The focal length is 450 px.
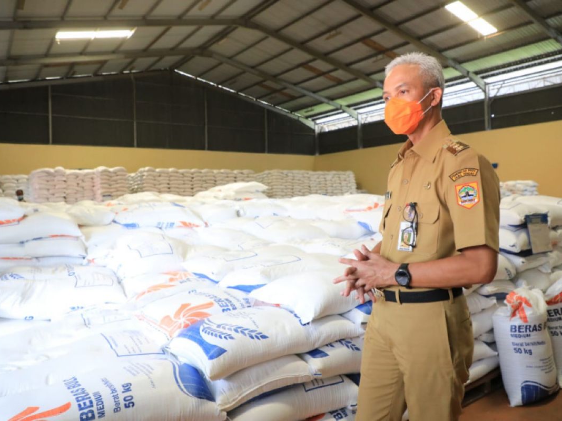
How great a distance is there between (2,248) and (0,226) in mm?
138

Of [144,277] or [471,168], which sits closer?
[471,168]

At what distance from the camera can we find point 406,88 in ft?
3.84

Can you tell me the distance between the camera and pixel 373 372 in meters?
1.26

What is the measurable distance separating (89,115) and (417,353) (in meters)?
10.6

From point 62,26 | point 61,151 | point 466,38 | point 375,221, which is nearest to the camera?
point 375,221

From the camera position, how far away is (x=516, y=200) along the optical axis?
2990 millimetres

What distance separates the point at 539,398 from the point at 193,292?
5.89 ft

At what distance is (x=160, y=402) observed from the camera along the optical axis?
1.26m

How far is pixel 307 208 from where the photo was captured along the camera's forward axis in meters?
4.26

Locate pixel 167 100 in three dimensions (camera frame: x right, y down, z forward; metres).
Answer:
(-2.87, -2.78, 11.50)

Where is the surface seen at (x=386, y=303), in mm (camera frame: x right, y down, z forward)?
(283, 250, 1218)

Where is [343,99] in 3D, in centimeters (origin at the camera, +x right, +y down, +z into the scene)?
(167, -299, 1218)

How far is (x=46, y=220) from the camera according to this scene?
2973 mm

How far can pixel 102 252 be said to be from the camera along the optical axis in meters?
2.95

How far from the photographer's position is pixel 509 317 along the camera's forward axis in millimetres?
2276

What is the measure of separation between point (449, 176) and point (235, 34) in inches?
363

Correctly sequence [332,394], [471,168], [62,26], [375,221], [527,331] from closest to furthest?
[471,168]
[332,394]
[527,331]
[375,221]
[62,26]

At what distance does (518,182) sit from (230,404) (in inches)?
301

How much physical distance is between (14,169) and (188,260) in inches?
325

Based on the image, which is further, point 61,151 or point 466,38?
point 61,151

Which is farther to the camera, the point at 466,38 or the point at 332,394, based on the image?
the point at 466,38

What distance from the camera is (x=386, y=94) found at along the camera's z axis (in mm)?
1217
